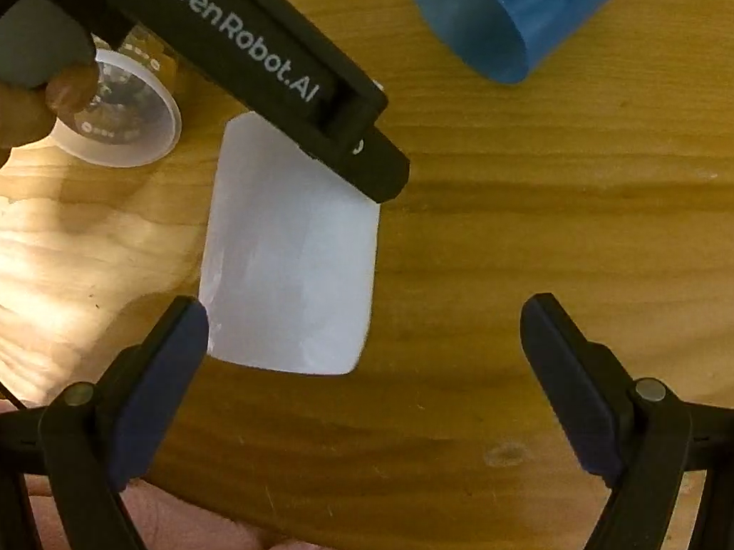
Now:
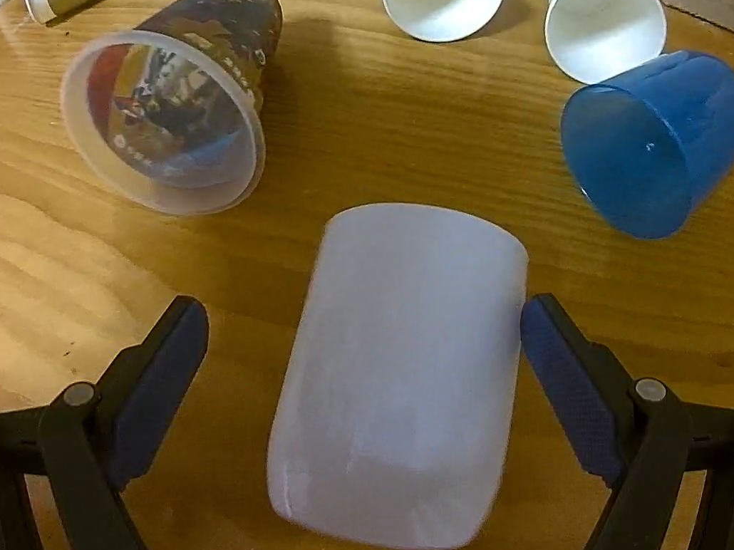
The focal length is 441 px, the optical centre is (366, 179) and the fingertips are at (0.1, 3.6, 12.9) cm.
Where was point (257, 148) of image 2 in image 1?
[169, 99]
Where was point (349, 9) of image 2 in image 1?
out of view
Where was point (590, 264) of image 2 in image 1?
[467, 118]
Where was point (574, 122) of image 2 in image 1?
out of view
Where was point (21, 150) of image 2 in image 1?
[24, 161]
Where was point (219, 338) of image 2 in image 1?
[185, 245]
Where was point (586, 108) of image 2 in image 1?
out of view
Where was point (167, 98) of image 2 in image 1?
[116, 80]
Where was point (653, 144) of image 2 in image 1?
out of view
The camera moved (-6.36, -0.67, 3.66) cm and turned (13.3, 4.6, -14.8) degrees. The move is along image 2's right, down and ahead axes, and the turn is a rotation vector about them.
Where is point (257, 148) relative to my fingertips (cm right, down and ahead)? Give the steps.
Match in image 1: (169, 99)
Lens distortion: too large to triangulate
Estimated depth ≈ 15.6 cm
Right of the camera = (x - centre x) * depth / focal length = (257 - 366) * 15.6 / 441 = -3.9 cm
Down from the camera = (y - centre y) * depth / focal length = (148 - 179) * 15.6 / 441 = -1.1 cm
From the fingertips = (right, down, depth) - fingertips = (-3.9, -1.1, 15.6) - (0.1, 3.6, 12.9) = (-4.0, -4.7, 2.7) cm
If I closed now, would that point be between the fingertips? no
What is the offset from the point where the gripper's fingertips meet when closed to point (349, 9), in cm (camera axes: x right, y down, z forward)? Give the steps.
Match in image 1: out of view, so can't triangulate
Estimated depth ≈ 28.0 cm
Right of the camera ≈ -1.1 cm
Down from the camera ≈ -11.4 cm
From the fingertips = (right, down, depth) - fingertips = (-1.1, -11.4, 28.0) - (0.1, 3.6, 12.9) = (-1.2, -15.0, 15.1) cm
If I closed now, would that point be between the fingertips? no
